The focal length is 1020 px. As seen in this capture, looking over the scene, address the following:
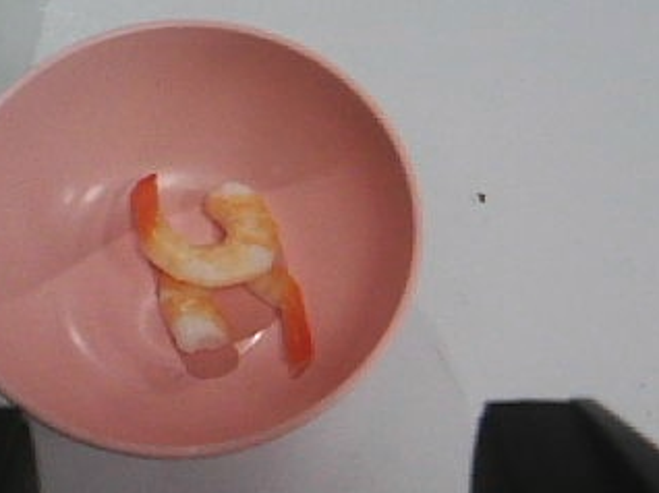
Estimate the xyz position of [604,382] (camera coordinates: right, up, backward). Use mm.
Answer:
(86, -42, -335)

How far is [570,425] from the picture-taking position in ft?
0.371

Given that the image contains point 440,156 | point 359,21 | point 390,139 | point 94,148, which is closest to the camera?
point 390,139

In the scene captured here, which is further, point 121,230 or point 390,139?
point 121,230

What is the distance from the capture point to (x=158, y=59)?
0.314m

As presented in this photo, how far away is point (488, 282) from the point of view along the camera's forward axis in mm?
346

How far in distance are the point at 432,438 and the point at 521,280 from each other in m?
0.062

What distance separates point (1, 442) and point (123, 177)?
9.31 inches

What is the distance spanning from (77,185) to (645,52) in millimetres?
216

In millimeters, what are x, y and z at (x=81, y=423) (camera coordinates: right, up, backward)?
(-64, -46, -262)

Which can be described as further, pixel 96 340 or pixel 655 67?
pixel 655 67

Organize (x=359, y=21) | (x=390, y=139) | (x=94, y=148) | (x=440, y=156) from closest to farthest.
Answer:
(x=390, y=139)
(x=94, y=148)
(x=440, y=156)
(x=359, y=21)

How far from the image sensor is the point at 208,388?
31.2 cm

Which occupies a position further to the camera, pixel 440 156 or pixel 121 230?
pixel 440 156

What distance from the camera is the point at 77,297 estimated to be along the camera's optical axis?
1.031 ft

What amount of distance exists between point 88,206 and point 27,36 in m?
0.090

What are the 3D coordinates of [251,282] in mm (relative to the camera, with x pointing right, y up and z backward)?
(-24, -11, -321)

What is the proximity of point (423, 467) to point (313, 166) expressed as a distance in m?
0.099

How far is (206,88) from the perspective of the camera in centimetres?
32.4

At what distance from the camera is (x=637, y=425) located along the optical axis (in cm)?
33.0

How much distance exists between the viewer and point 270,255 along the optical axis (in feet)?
1.056

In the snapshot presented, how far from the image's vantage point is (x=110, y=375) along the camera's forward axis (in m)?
0.305

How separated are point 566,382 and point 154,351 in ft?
0.427
